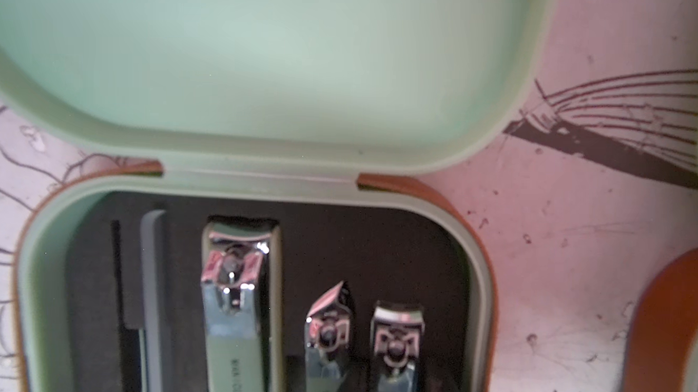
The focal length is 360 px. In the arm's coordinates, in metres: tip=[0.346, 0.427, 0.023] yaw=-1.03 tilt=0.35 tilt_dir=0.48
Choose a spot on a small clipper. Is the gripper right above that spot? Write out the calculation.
Small clipper: pixel (393, 339)
Where the gripper would land: (397, 379)
Offset right in the image ≈ -0.002 m
Offset up in the image ≈ 0.014 m
Image right, in the arm's axes = (cos(yaw), sin(yaw)) = (cos(-1.03), sin(-1.03)) = (0.515, -0.857)
Image up, in the arm's axes = (-sin(yaw), cos(yaw)) = (0.857, 0.515)
Move = offset right × image right + offset up × image up = -0.002 × (0.515, -0.857) + 0.014 × (0.857, 0.515) = (0.011, 0.009) m
Target = tip + move = (0.346, 0.427) + (0.011, 0.009) = (0.357, 0.436) m
Length of the move = √(0.011² + 0.009²) = 0.014 m
Lined up (within 0.02 m)? 0.014 < 0.02, so yes
